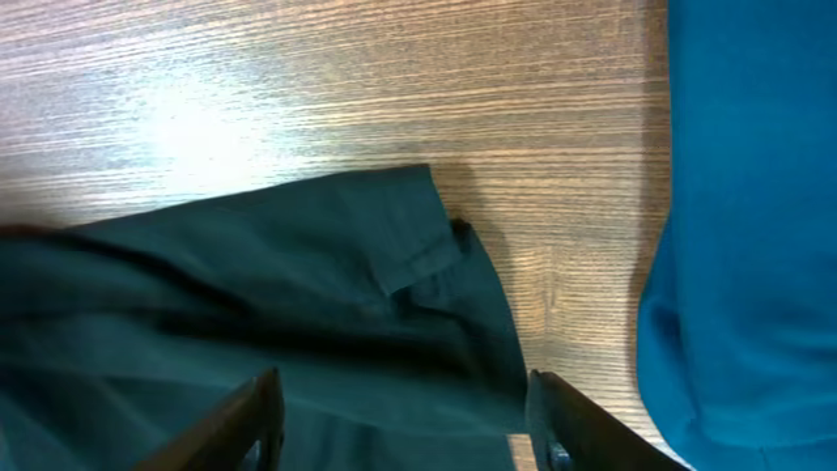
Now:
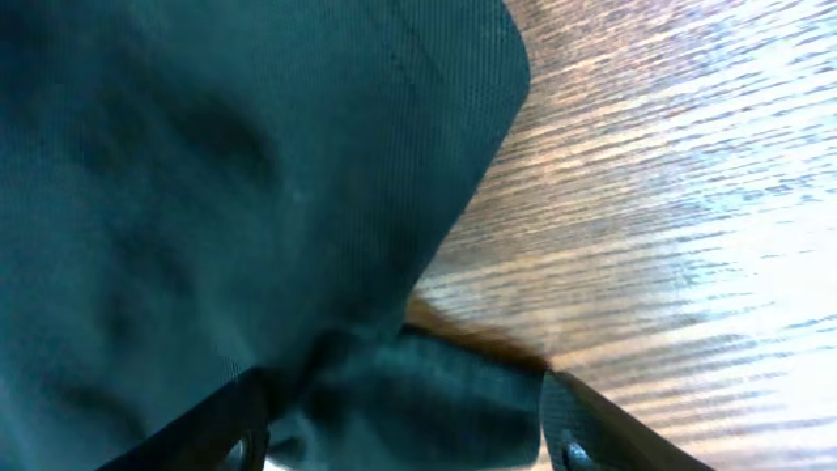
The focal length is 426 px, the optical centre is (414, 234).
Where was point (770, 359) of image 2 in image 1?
out of view
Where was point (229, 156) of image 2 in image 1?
out of view
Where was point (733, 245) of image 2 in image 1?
out of view
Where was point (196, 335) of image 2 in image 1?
out of view
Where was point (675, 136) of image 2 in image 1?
out of view
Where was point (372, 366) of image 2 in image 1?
out of view
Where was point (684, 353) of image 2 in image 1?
out of view
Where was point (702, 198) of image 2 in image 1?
out of view
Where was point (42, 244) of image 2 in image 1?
out of view
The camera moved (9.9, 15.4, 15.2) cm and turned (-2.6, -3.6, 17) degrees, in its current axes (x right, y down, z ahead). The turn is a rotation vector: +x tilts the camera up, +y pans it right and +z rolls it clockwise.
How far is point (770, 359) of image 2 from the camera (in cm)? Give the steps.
In image 1: out of view, so can't triangulate
Estimated depth ≈ 8.8 cm
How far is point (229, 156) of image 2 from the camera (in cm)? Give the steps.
In image 1: out of view, so can't triangulate
Estimated depth ≈ 9.3 cm
